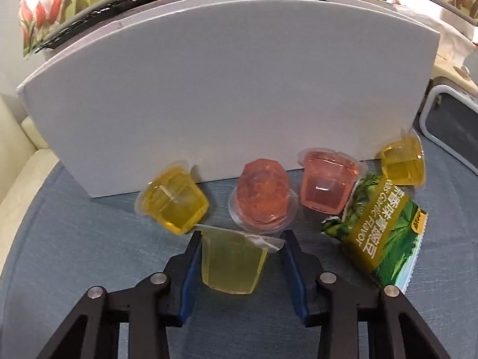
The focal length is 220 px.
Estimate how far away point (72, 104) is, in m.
0.094
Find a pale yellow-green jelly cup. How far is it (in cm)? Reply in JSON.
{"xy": [233, 264], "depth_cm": 10.3}
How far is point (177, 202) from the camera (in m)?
0.126
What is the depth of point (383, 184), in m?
0.115
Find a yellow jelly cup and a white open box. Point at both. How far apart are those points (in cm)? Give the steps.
Yellow jelly cup: pixel (174, 202), depth ≈ 12.6 cm
White open box: pixel (224, 91), depth ≈ 10.7 cm
Difference in the image plane ≈ 6.6 cm
Depth difference = 12.6 − 10.7 = 1.9 cm
Distance = √(difference in the image plane² + depth difference²) = √(6.6² + 1.9²) = 6.9 cm
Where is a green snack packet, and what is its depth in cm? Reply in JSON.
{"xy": [377, 230], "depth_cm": 10.5}
